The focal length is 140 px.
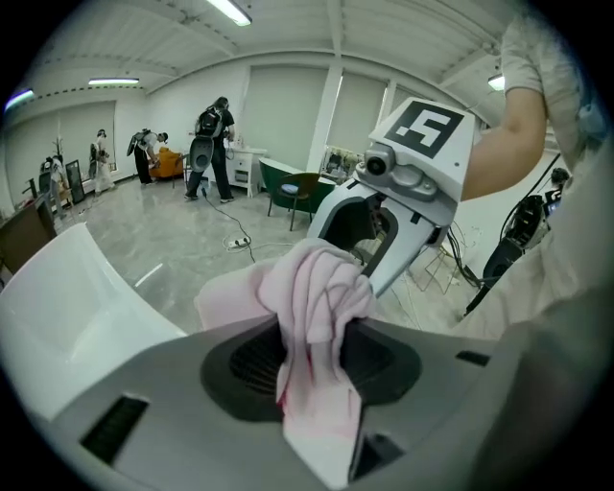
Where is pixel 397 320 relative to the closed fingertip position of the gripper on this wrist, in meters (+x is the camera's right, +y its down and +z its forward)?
(0.669, 0.520, 0.794)

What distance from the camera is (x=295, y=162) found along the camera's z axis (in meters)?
2.514

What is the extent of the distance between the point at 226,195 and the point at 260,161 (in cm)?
74.3

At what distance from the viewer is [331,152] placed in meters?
2.511

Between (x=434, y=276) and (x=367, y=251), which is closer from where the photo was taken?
(x=367, y=251)

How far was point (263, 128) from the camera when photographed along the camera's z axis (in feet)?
7.373

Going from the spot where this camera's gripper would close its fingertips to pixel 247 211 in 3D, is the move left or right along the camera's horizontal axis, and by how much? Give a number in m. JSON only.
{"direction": "left", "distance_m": 0.831}

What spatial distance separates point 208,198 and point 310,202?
1708 millimetres

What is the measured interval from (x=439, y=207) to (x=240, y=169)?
9.019 feet

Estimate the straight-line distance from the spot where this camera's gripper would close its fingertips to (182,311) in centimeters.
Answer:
101.4

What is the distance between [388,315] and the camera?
94.0 cm

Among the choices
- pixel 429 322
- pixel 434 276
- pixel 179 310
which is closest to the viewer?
pixel 179 310

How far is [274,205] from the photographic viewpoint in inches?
88.46

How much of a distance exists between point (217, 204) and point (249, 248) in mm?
1222

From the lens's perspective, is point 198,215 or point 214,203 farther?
point 214,203

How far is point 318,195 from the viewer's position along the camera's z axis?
2.139 m

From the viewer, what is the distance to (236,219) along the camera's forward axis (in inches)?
66.38

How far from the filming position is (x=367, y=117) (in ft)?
6.174

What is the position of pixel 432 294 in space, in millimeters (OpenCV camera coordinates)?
(1296, 525, 1176)

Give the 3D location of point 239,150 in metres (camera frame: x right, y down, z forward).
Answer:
(-1.114, -1.557, 2.003)

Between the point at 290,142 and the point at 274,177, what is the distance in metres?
0.998

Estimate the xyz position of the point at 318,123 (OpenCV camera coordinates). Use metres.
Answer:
(0.184, -2.046, 2.008)

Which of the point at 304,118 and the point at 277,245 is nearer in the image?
the point at 277,245

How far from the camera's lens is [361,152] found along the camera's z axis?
2.237 metres

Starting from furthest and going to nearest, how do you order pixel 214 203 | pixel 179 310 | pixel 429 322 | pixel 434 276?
pixel 214 203, pixel 434 276, pixel 429 322, pixel 179 310

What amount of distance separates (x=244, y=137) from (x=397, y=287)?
3.511m

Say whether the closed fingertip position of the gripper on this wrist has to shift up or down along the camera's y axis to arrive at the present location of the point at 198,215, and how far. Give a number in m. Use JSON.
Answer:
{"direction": "up", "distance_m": 0.432}
